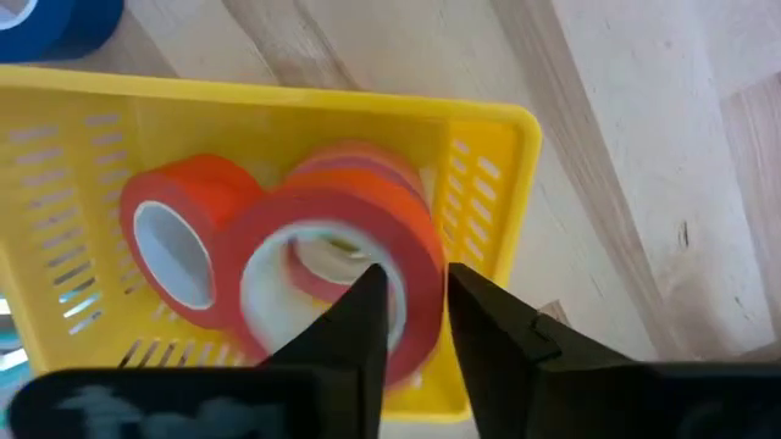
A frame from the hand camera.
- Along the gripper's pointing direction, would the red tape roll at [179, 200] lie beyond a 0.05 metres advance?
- no
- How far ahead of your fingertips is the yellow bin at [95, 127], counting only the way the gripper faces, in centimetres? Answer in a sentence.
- To be level with the yellow bin at [95, 127], the gripper must still advance 4.3 centimetres.
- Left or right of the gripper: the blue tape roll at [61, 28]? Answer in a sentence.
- With respect to the fingers, the blue tape roll at [61, 28] is located on the left.
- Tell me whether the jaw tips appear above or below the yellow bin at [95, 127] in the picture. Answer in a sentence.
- The jaw tips appear below the yellow bin at [95, 127] in the picture.
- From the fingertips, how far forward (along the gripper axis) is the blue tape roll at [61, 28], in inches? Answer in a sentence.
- Looking down the gripper's axis, the fingertips are behind the blue tape roll at [61, 28] by 1.3 inches.
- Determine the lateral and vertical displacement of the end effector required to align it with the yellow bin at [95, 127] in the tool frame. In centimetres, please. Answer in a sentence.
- It's 11.2 centimetres to the left and 3.8 centimetres up in the gripper's frame.
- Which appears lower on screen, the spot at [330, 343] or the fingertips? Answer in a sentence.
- The spot at [330, 343] is lower in the picture.
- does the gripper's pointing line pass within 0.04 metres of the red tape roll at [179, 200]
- no
